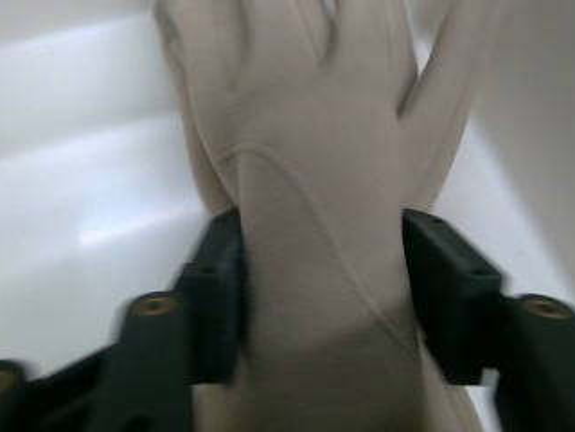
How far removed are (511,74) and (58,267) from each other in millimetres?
208

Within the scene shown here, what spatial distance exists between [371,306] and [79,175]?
0.12 m

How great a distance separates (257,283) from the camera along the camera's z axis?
3.33 inches

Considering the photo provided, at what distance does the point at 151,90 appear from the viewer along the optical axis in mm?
160

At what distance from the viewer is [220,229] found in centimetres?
9.2

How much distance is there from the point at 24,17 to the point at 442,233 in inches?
6.85

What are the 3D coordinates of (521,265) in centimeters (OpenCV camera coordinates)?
(9.5, 2.0, 15.6)

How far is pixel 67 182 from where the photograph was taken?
14.8 cm

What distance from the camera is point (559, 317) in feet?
0.22

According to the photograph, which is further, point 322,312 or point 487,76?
point 487,76

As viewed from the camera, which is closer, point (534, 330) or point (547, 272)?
point (534, 330)

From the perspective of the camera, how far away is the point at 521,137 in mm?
171

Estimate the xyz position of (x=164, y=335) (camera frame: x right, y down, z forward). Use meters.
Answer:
(-0.020, 0.019, 0.062)

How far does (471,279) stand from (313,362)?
0.114 feet

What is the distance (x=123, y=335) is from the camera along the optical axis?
0.06m

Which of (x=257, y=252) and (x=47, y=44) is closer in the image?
(x=257, y=252)

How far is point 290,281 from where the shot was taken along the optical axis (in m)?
0.08

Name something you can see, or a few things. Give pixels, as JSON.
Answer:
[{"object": "beige glove", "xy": [315, 180]}]
